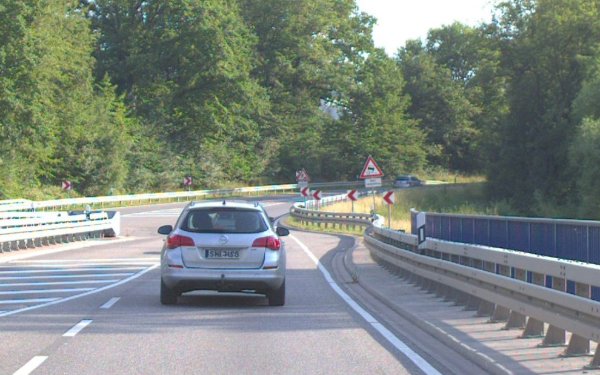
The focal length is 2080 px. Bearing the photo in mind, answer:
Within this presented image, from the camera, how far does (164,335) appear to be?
23038 mm

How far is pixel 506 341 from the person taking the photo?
21.2 metres

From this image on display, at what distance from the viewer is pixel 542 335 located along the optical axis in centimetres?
2117

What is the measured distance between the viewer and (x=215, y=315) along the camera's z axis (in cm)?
2739

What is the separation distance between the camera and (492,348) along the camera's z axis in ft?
66.7

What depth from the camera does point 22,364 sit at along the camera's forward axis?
18685 millimetres

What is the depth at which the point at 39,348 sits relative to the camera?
2051 centimetres

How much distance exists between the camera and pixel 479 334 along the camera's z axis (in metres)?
22.5
